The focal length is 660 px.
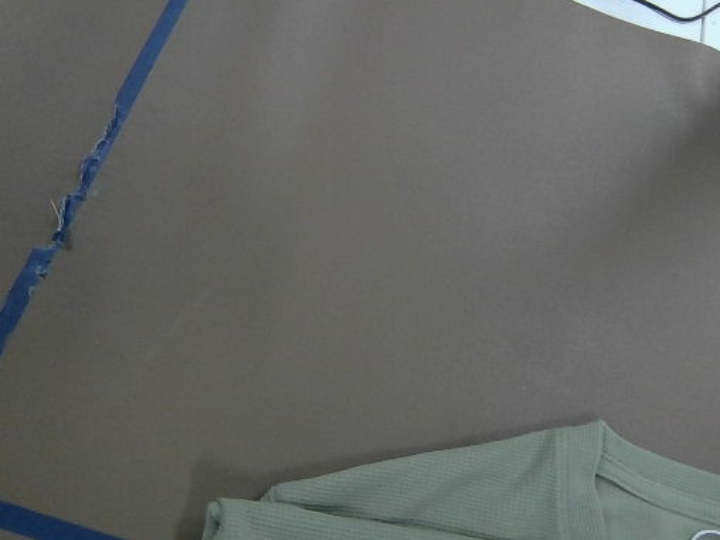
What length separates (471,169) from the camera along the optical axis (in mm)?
382

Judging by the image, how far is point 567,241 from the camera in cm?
37.9

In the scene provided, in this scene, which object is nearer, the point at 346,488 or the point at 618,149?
the point at 346,488

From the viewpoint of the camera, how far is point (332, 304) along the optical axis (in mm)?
333

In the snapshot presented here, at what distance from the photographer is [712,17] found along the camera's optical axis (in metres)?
0.641

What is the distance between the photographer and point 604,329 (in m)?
0.364

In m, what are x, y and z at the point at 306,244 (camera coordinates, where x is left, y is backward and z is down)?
(0.028, -0.342, -0.013)

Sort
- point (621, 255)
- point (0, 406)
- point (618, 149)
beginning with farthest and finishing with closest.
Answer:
point (618, 149), point (621, 255), point (0, 406)

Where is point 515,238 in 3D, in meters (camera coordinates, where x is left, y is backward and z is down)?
(-0.087, -0.372, -0.018)

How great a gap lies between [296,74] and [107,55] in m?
0.105

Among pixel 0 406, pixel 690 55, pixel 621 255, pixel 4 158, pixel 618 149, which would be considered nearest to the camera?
pixel 0 406

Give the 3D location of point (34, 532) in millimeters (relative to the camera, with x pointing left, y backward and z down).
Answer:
(134, -268, 108)

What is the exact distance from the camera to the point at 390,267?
348mm

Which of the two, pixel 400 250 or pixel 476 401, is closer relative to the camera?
pixel 476 401

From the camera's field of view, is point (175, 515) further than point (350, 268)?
No

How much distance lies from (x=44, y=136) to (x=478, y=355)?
24.9cm

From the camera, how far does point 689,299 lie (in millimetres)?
383

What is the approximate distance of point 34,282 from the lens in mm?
304

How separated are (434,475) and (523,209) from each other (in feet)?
0.522

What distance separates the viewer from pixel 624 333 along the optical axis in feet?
1.199

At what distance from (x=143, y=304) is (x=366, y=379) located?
0.371 feet

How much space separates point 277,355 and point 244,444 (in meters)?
0.044

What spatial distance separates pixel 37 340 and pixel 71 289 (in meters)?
0.028
